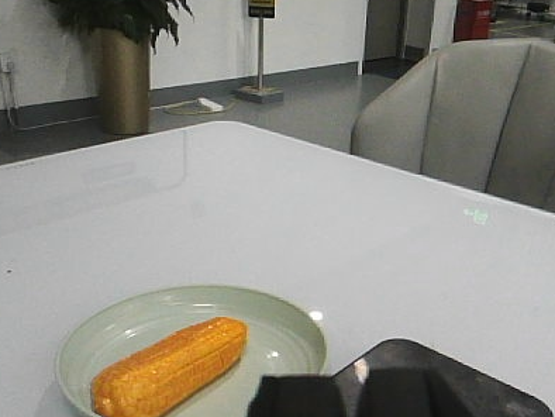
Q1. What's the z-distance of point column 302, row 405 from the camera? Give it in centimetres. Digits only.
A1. 9.8

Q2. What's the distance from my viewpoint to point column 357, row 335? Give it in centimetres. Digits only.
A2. 59.5

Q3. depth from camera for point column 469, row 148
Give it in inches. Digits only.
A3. 48.9

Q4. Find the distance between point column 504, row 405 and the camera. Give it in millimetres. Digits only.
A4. 451

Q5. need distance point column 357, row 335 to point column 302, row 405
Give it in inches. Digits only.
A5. 20.0

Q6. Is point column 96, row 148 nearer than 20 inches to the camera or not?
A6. no

